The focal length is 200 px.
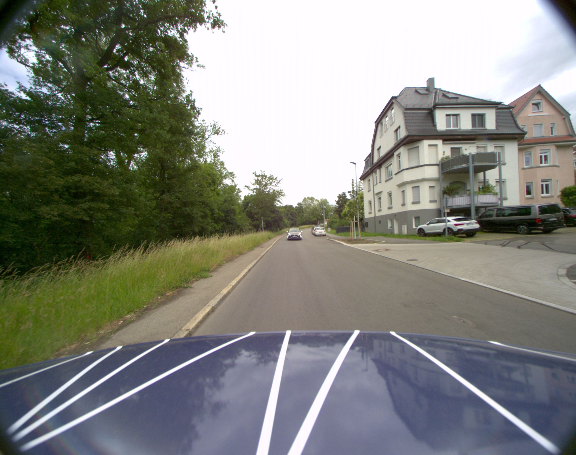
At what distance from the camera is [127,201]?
10275 millimetres

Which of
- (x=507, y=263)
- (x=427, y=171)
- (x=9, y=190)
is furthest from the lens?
(x=427, y=171)

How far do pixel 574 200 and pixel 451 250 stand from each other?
51.8 ft

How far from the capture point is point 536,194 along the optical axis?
2241cm

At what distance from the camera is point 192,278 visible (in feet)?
20.1

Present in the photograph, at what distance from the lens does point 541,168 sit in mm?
22271

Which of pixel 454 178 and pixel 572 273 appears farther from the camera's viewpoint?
pixel 454 178

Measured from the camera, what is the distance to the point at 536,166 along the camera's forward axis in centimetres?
2231

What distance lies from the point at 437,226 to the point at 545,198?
60.6ft

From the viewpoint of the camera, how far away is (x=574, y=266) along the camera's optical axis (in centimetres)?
634

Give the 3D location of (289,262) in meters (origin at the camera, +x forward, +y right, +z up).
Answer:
(9.82, 0.00, -1.56)

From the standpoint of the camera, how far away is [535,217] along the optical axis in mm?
12681

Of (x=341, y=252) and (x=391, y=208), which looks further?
(x=391, y=208)

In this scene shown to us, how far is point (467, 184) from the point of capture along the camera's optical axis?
19.0 m

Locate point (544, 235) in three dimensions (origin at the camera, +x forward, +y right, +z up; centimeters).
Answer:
(1289, 1627, -36)

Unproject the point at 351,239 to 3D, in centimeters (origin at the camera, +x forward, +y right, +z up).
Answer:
(2147, 661, -100)

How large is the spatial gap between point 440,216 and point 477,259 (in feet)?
42.0

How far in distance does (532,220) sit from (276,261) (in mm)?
16315

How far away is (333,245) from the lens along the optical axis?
56.9 ft

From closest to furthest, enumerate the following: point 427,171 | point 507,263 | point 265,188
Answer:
point 507,263
point 427,171
point 265,188

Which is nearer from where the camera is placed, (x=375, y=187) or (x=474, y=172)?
(x=474, y=172)

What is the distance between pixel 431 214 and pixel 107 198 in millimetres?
23133

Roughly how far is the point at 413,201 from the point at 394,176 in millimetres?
4274
